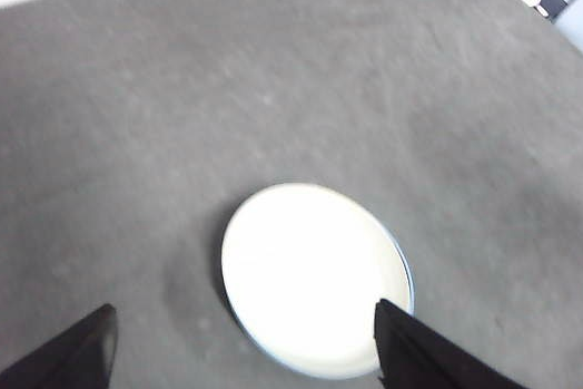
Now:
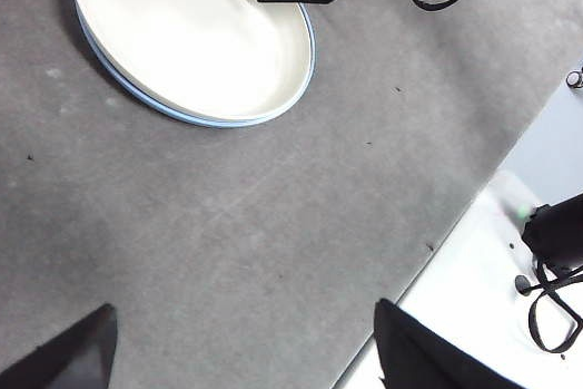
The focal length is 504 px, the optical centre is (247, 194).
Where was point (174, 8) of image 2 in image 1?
[296, 262]
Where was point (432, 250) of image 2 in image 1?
out of view
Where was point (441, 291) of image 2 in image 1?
out of view
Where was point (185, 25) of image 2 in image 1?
[304, 276]
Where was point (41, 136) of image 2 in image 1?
[191, 382]
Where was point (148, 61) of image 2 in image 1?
[273, 313]
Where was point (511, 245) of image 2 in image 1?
out of view
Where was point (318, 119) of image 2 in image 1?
hidden
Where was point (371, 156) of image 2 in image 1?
out of view
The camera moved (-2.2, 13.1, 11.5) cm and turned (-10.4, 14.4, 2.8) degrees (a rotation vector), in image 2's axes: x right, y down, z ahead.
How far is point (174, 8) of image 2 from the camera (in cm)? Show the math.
In image 1: (296, 262)
Lens distortion: small
Without the rotation = (296, 262) rotated by (10.4, -14.4, -2.8) degrees = (169, 170)
Disparity in y = 170 - 8 = 162 px
Pixels from centre = 170 - 194 = -24 px
Depth = (focal length * move down - pixels from centre * move ahead) / disparity = (504 * 13.1 - (-24) * 11.5) / 162 = (6602.4 - (-276)) / 162 = 6878.4 / 162 = 42.5 cm
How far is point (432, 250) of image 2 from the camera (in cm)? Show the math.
In image 1: out of view, so can't triangulate
Estimated depth ≈ 44.6 cm
